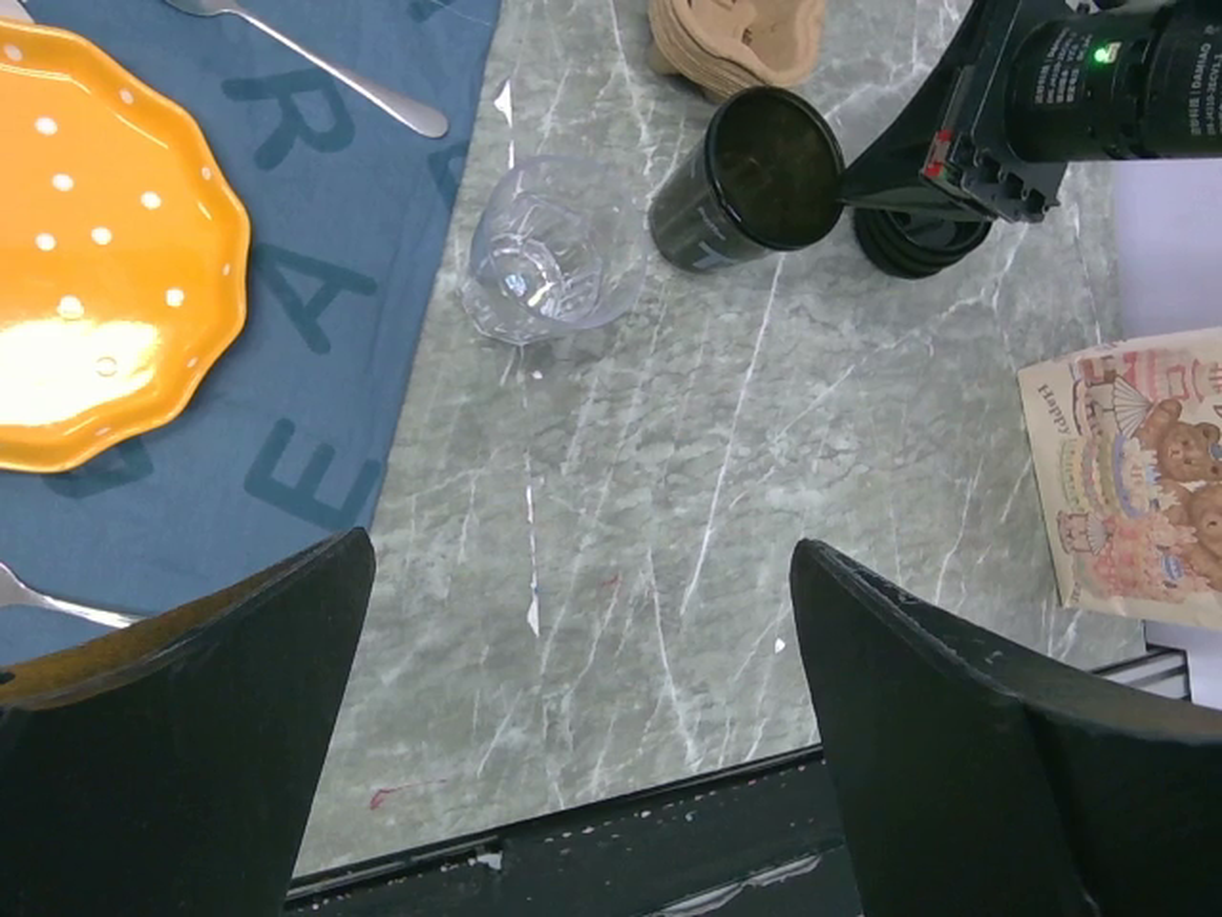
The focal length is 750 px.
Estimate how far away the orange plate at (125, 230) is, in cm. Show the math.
Real span ≈ 16.6 cm
Edges: (125, 71), (125, 438)
Span in pixels = 438 - 71 = 367 px
Depth = focal length * real span / span in pixels = 750 * 16.6 / 367 = 33.9 cm
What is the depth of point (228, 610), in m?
0.101
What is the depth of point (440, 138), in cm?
41.9
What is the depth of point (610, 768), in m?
0.450
